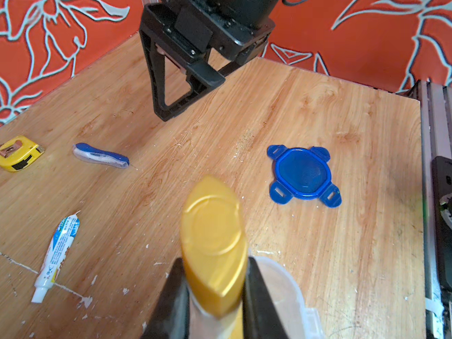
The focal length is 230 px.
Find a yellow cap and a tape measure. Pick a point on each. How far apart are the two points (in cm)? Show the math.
Yellow cap: pixel (212, 256), depth: about 7.8 cm
Tape measure: pixel (19, 151), depth: about 37.8 cm
Offset across the image: about 32.6 cm
Depth offset = 37.8 - 7.8 = 30.0 cm
Distance = sqrt(offset across the image^2 + depth offset^2) = sqrt(32.6^2 + 30.0^2) = 44.3 cm
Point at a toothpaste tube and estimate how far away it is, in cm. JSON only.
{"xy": [67, 229], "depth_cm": 30.4}
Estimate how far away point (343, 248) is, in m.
0.30
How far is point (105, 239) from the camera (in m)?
0.31
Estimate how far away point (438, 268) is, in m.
0.28
